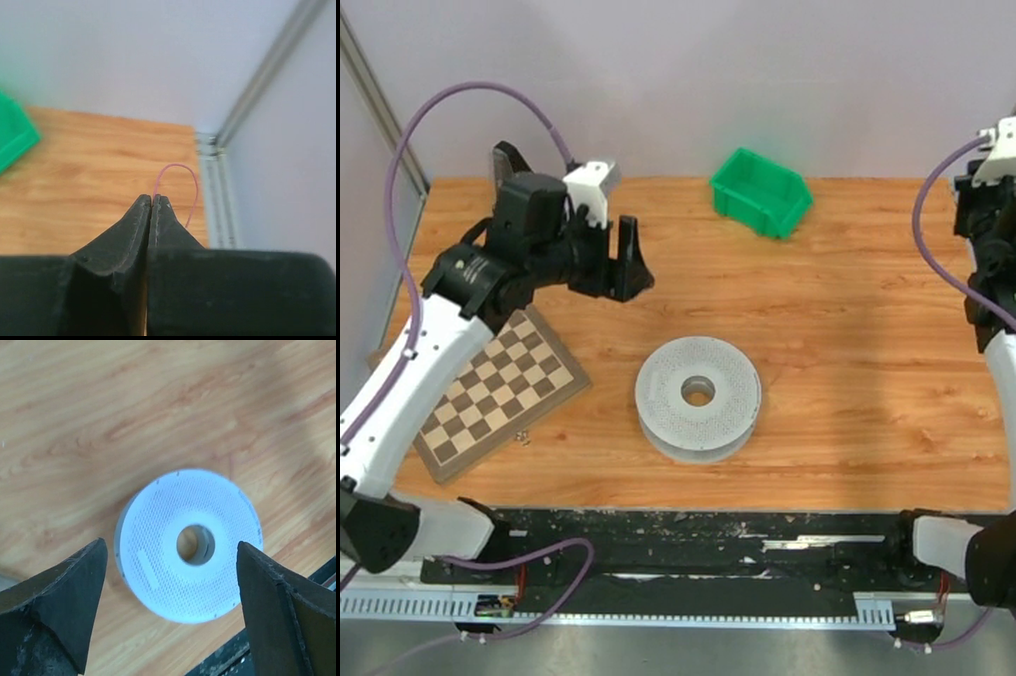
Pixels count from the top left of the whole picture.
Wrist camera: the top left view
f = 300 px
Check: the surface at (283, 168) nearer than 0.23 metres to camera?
no
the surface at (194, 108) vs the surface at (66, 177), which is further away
the surface at (194, 108)
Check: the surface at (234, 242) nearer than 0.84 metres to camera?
yes
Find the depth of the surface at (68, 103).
approx. 0.588 metres
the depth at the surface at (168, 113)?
approx. 0.631 metres
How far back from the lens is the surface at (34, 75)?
approx. 0.527 metres
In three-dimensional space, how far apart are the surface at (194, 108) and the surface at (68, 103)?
approx. 0.254 metres
